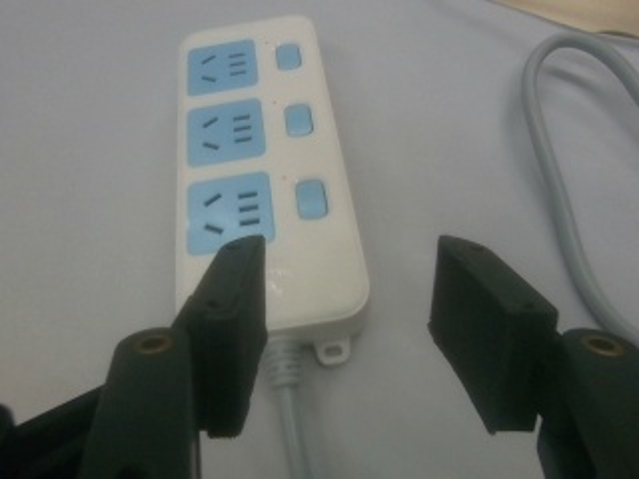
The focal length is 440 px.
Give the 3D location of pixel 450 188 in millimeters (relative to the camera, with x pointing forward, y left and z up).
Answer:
(204, -61, 24)

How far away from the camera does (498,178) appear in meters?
0.204

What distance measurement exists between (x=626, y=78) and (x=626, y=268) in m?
0.101

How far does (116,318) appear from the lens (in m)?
0.186

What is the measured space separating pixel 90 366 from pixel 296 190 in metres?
0.112

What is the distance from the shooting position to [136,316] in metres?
0.186

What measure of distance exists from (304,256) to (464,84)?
0.465 ft

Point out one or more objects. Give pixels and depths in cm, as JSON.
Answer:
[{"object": "strip", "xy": [262, 160], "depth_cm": 18.3}]

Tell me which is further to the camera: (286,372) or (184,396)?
(286,372)

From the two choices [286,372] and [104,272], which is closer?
[286,372]

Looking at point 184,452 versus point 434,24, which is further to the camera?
point 434,24

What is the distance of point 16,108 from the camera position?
9.94 inches

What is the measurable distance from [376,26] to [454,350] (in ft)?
0.745

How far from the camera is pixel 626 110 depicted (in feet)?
0.714

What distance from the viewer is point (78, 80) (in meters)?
0.259

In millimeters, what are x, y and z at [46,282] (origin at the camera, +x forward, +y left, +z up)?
(197, 126, -20)

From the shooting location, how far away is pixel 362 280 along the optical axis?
0.155m

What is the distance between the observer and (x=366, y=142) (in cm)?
22.0
